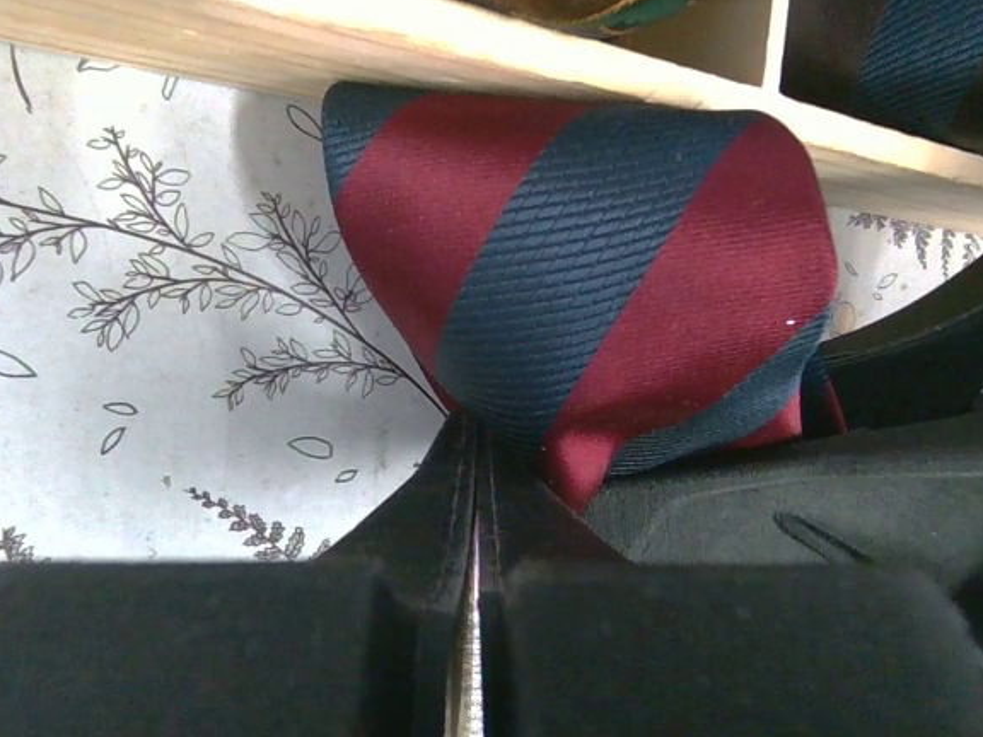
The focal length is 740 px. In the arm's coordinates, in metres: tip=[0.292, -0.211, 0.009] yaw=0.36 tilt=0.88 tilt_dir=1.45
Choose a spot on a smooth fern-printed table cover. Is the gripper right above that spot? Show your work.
Smooth fern-printed table cover: at (93, 374)
Going straight down, the gripper lands at: (481, 427)
Gap right in the picture: about -0.069 m
Gap up in the picture: about 0.015 m
Picture right, in the arm's axes = (cos(yaw), sin(yaw)) = (cos(0.36), sin(0.36)) = (0.936, 0.352)
Picture up, in the arm's axes = (-sin(yaw), cos(yaw)) = (-0.352, 0.936)
Move = gap right * picture right + gap up * picture up = -0.069 * (0.936, 0.352) + 0.015 * (-0.352, 0.936) = (-0.070, -0.010) m
New position = tip + move = (0.292, -0.211) + (-0.070, -0.010) = (0.222, -0.221) m
Distance to move = sqrt((-0.070)^2 + (-0.010)^2) = 0.071 m
Lined up (within 0.02 m)? 0.071 >= 0.02, so no
